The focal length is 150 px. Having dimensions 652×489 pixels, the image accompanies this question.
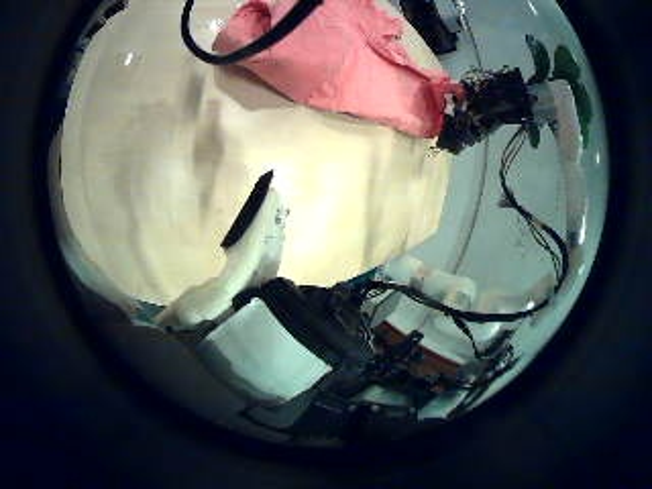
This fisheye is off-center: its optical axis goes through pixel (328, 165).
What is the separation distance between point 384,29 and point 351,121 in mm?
227

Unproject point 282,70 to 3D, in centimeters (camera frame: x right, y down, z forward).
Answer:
(-4.8, -9.9, 14.1)

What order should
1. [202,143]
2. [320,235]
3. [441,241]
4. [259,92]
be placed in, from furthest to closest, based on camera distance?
1. [441,241]
2. [320,235]
3. [259,92]
4. [202,143]

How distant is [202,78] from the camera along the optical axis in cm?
12.9

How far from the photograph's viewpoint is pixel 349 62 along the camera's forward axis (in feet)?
0.662

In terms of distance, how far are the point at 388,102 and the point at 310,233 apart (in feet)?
0.897

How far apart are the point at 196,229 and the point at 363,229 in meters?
0.292

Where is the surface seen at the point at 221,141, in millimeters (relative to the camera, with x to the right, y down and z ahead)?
(-123, -27, 153)

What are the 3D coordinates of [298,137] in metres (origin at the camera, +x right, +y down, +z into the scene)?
(-0.041, -0.038, 0.206)

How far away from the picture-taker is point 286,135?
0.196 meters

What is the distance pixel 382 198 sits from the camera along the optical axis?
1.071ft

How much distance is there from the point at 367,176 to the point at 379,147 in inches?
2.52

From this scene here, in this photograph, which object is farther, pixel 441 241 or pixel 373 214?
pixel 441 241

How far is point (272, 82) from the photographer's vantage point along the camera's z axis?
153 mm

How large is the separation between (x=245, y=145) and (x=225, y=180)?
0.158 feet

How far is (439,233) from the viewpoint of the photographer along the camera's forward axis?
3.122 feet

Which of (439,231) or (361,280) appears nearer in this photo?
(361,280)

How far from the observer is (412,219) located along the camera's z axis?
0.435 meters

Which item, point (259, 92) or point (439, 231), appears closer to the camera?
point (259, 92)

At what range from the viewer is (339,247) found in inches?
10.80

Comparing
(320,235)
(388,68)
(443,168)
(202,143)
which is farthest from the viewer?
(443,168)

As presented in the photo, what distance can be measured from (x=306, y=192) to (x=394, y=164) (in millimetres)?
219

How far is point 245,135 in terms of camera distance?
168 millimetres
